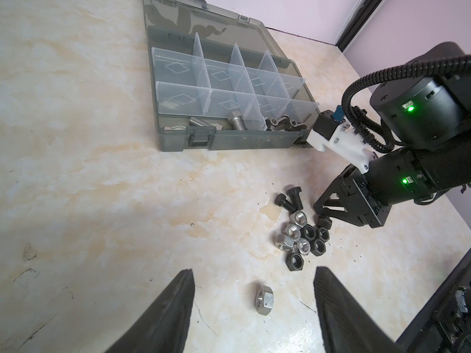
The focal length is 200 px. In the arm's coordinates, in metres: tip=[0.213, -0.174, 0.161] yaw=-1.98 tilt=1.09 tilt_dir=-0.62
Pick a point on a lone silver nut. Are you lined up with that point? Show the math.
Lone silver nut: at (264, 299)
Going straight down, the gripper lands at: (198, 298)
Gap right in the image: about 0.069 m
Gap up in the image: about -0.002 m
Image right, in the arm's axes = (cos(yaw), sin(yaw)) = (cos(-1.98), sin(-1.98)) = (-0.398, -0.917)
Image up, in the arm's axes = (-sin(yaw), cos(yaw)) = (0.917, -0.398)
Move = gap right * image right + gap up * image up = 0.069 * (-0.398, -0.917) + (-0.002) * (0.917, -0.398) = (-0.029, -0.062) m
Target = tip + move = (0.213, -0.174) + (-0.029, -0.062) = (0.184, -0.236) m
Length of the move = sqrt((-0.029)^2 + (-0.062)^2) = 0.068 m
Lined up (within 0.02 m)? 0.068 >= 0.02, so no
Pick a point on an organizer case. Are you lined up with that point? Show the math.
Organizer case: at (242, 143)
Going straight down, the gripper lands at: (198, 298)
Gap right in the image: about 0.037 m
Gap up in the image: about 0.193 m
Image right, in the arm's axes = (cos(yaw), sin(yaw)) = (cos(-1.98), sin(-1.98)) = (-0.398, -0.917)
Image up, in the arm's axes = (-sin(yaw), cos(yaw)) = (0.917, -0.398)
Move = gap right * image right + gap up * image up = 0.037 * (-0.398, -0.917) + 0.193 * (0.917, -0.398) = (0.162, -0.111) m
Target = tip + move = (0.213, -0.174) + (0.162, -0.111) = (0.375, -0.285) m
Length of the move = sqrt(0.162^2 + (-0.111)^2) = 0.196 m
Lined up (within 0.02 m)? 0.196 >= 0.02, so no
